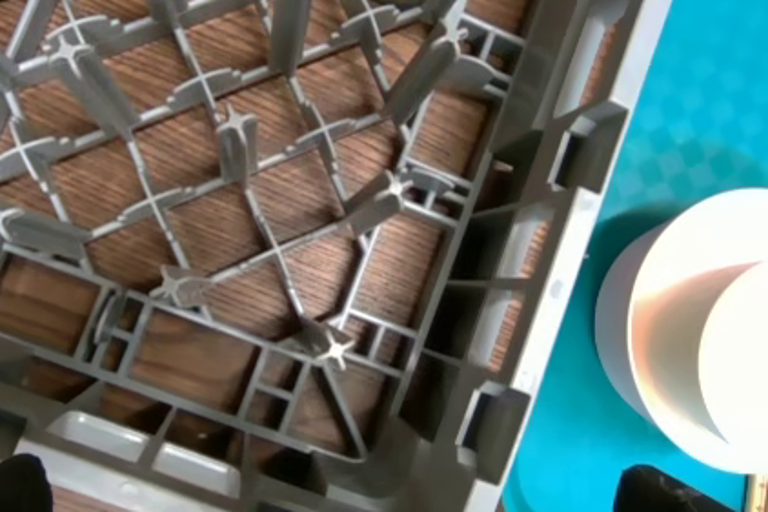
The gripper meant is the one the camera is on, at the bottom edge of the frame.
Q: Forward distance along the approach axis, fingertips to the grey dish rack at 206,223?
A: 177 mm forward.
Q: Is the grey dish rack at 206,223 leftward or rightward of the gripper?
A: Left!
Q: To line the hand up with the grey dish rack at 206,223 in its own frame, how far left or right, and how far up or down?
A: 57 mm left and 22 mm down.
